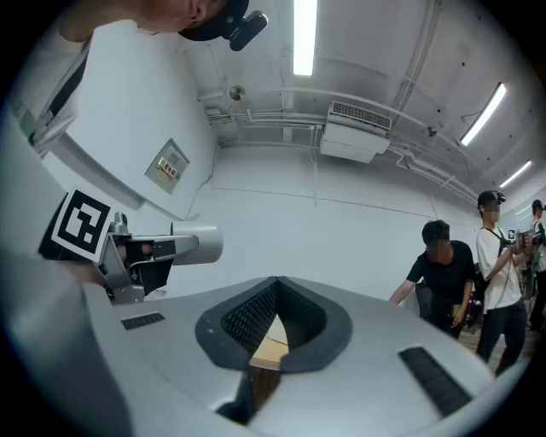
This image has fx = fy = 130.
<question>Please tell me whether the point at x=199, y=207 or the point at x=229, y=160 is farther from the camera.</question>
<answer>point at x=229, y=160</answer>
<question>In the actual world, the point at x=249, y=160 is how far from the point at x=304, y=246, in feet? Just the number.</question>
<answer>5.4</answer>
<question>Let me know whether the point at x=281, y=154 is farther from the camera than 2.9 ft.</question>
<answer>yes</answer>
<question>is the point at x=246, y=113 further away than 2.3 ft from cam</question>
<answer>yes</answer>
<question>Distance from the point at x=369, y=293 to the point at x=199, y=207, in feet? Just the number.</question>
<answer>8.7</answer>
<question>Please report the distance between the lens and the point at x=304, y=246. Give it in feet. Just the number.</question>
<answer>5.1</answer>
<question>So how far away from us is the point at x=369, y=293 in this picture, in feet? Just the number.</question>
<answer>4.2</answer>
<question>Depth of the point at x=249, y=160 from the viewer, in feet? Just the number.</question>
<answer>6.9</answer>
